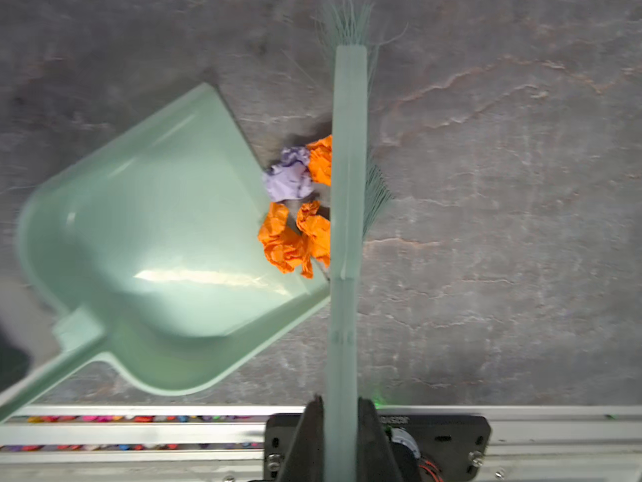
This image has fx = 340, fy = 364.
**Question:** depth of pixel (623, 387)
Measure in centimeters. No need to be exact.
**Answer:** roughly 30 centimeters

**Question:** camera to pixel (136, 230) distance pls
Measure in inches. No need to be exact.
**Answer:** roughly 8 inches

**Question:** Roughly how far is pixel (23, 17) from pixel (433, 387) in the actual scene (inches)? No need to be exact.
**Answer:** roughly 14 inches

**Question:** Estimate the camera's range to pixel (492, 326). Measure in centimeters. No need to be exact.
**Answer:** roughly 26 centimeters

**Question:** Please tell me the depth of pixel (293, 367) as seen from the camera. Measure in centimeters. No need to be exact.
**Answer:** roughly 27 centimeters

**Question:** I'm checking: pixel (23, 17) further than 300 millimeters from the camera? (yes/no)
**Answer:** no

